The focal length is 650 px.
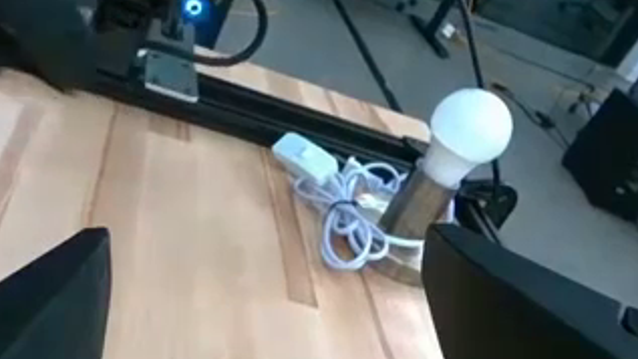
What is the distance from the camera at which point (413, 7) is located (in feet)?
15.813

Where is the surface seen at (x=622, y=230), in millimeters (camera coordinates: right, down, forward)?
(1376, 231, 3267)

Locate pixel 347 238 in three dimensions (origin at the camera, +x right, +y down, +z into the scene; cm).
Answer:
(2.0, 4.6, 53.3)

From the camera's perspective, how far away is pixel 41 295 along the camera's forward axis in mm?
77

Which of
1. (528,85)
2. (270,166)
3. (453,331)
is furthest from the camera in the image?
(528,85)

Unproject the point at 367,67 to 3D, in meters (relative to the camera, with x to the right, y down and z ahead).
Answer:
(0.245, -0.601, 3.590)

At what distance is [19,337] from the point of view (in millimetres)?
66

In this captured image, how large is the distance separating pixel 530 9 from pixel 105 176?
16.786 ft

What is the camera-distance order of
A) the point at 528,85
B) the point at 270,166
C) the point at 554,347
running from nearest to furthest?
the point at 554,347 < the point at 270,166 < the point at 528,85

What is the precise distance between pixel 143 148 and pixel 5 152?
0.115m

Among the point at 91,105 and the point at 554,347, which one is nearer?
the point at 554,347

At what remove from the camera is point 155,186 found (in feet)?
1.611

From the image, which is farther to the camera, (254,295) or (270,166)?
(270,166)

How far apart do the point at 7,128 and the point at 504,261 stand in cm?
45.2

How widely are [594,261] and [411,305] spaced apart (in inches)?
100.60

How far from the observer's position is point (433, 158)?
525mm

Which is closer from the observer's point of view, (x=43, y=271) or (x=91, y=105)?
(x=43, y=271)

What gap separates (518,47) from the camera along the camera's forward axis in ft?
16.961

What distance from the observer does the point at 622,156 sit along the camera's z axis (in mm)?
3309

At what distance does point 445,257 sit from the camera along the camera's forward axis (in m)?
0.106

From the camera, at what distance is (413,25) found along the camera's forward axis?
4724 mm

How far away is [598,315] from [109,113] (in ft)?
1.687

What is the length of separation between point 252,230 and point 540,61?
5.073 metres
